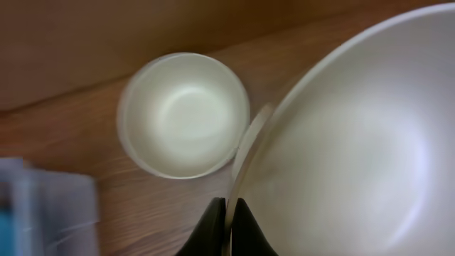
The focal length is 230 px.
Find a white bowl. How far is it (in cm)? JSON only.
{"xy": [183, 109], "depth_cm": 37.0}
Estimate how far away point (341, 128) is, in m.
0.14
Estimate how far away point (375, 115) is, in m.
0.14
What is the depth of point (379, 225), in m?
0.15
